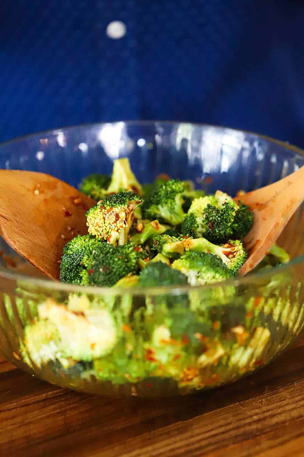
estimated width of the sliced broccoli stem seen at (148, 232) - 0.010 m
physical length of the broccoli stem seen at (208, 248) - 0.039 m
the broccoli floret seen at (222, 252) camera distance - 0.503 m
